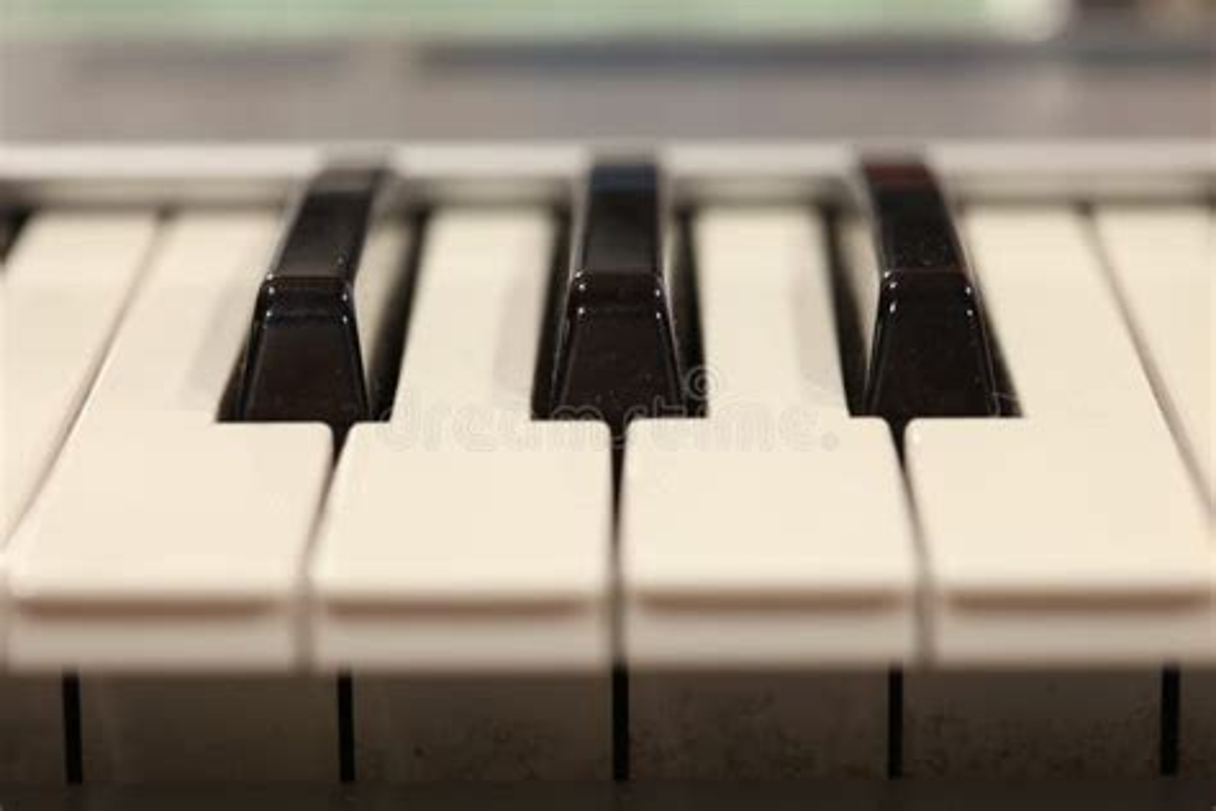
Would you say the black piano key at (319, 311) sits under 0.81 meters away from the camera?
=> yep
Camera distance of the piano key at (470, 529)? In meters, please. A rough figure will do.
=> 0.29 meters
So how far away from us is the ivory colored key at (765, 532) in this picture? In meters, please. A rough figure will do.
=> 0.29 meters
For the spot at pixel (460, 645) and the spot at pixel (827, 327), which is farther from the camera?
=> the spot at pixel (827, 327)
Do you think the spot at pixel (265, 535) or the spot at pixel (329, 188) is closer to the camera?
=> the spot at pixel (265, 535)
